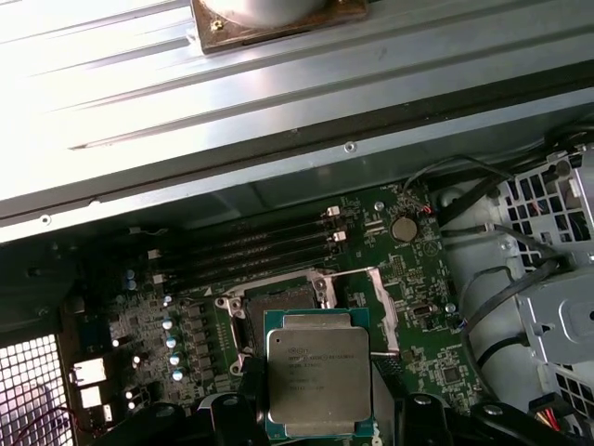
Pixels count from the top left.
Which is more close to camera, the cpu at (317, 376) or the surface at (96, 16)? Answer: Looks like the cpu at (317, 376).
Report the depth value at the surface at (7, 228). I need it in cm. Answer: Depth: 15.9 centimetres.
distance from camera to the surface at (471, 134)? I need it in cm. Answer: The camera is 21.5 centimetres from the surface at (471, 134).
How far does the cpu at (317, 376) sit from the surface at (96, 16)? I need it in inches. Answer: Close to 14.9 inches.
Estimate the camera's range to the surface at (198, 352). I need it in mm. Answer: About 294 millimetres from the camera.
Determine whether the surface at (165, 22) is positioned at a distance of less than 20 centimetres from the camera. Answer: no
